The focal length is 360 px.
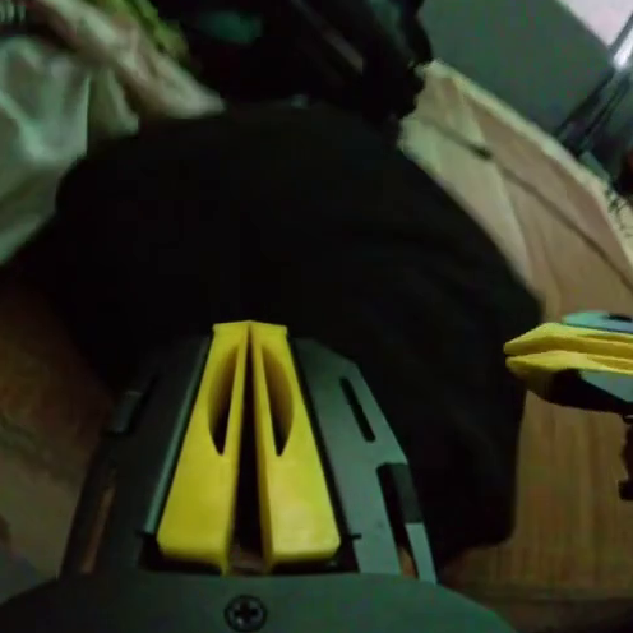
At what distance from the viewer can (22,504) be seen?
0.132 metres

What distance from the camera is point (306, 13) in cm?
41.1

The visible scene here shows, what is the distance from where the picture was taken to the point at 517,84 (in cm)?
183.4

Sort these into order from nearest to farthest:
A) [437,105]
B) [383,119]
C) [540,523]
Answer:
[540,523]
[383,119]
[437,105]

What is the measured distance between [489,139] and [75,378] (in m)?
1.014

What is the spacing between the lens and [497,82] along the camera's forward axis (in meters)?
1.853

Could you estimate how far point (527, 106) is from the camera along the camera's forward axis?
1934 millimetres

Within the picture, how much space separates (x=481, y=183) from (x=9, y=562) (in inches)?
30.99

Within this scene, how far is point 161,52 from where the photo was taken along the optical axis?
0.947ft

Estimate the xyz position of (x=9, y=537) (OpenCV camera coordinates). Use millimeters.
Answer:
(-156, 118, 120)

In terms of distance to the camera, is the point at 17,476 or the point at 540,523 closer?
the point at 17,476

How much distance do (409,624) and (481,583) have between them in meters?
0.264

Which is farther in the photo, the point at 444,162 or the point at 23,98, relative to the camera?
the point at 444,162

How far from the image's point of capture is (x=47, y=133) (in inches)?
7.30

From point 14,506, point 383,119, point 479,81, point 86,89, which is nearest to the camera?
point 14,506

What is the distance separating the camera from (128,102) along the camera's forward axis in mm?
261

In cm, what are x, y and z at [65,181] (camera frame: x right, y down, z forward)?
(-15.8, -9.1, 18.7)

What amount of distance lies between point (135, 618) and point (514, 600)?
1.076 feet

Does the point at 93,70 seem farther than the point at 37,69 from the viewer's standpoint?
Yes

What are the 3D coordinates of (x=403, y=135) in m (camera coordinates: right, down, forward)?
(0.169, -0.326, 0.613)

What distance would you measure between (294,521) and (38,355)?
201mm

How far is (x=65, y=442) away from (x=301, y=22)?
1.853 feet

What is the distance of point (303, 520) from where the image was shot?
0.064 meters
